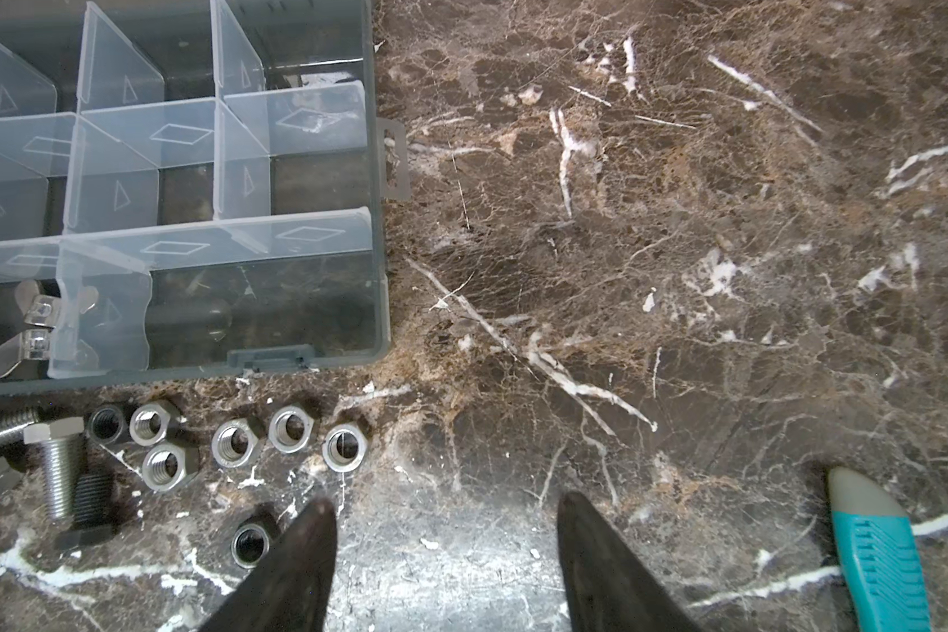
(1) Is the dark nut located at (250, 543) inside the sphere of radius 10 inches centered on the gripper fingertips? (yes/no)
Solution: Yes
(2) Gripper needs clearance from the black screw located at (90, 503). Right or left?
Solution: right
